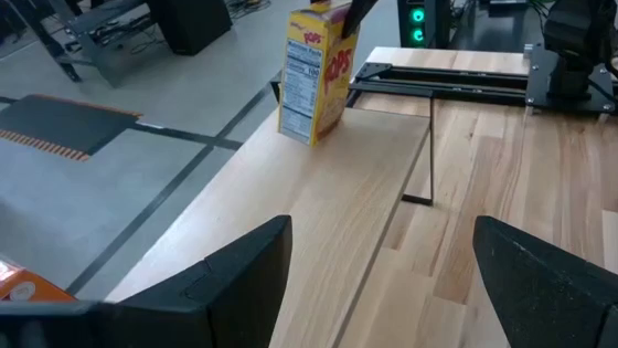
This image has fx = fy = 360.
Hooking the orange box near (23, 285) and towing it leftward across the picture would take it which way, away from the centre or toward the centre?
Away from the centre

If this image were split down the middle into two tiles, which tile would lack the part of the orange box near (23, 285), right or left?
Right

